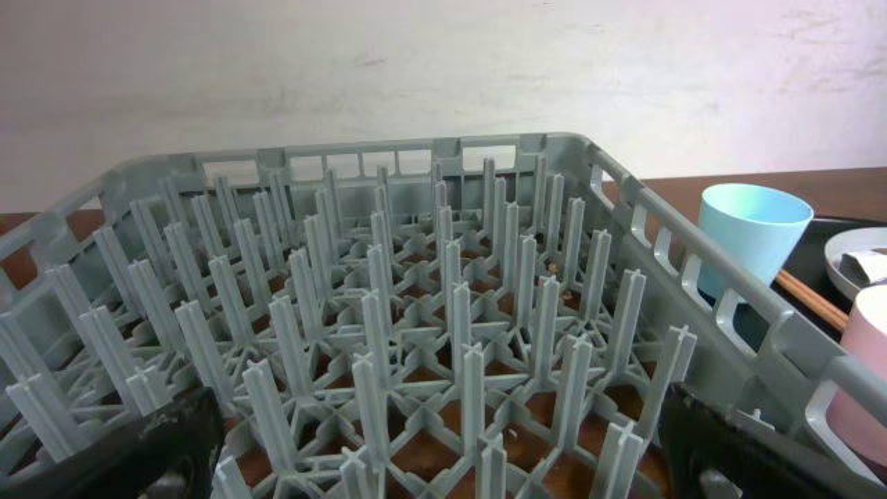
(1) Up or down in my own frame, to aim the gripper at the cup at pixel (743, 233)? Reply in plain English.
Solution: In gripper coordinates, the vertical direction toward the cup at pixel (743, 233) is down.
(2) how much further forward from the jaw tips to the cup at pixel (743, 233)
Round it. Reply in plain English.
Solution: Roughly 24 cm.
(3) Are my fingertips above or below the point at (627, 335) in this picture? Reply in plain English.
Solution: The fingertips appear below the point at (627, 335) in the picture.
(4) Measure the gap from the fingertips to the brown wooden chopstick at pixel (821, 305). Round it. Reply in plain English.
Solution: Looks like 42 cm.
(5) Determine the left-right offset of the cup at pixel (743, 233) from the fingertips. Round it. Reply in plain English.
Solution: Estimate: 23 cm right.
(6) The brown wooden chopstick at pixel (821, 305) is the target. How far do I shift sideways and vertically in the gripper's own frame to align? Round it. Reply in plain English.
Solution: It's 32 cm right and 13 cm down in the gripper's frame.
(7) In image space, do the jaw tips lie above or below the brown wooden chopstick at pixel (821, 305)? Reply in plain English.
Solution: The jaw tips appear below the brown wooden chopstick at pixel (821, 305) in the photo.
